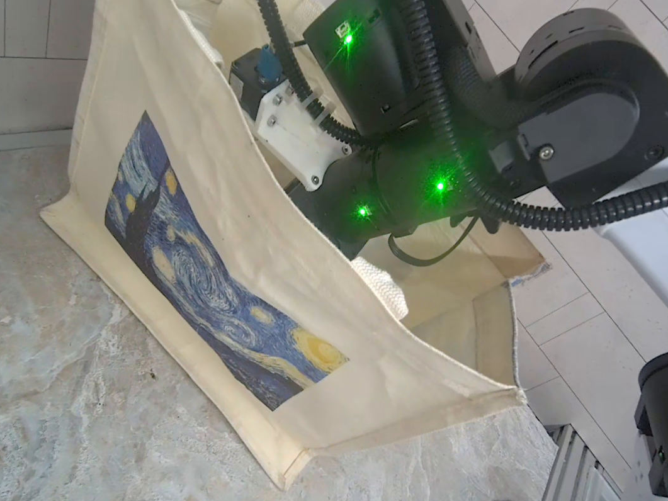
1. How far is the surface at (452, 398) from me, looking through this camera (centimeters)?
25.1 cm.
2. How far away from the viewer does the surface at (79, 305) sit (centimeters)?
38.5 cm.
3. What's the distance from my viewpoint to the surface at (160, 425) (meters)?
0.369 m.
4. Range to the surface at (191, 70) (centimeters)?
23.9 cm.
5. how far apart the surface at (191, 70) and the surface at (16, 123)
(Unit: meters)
0.343 m.
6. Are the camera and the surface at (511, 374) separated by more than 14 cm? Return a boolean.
True
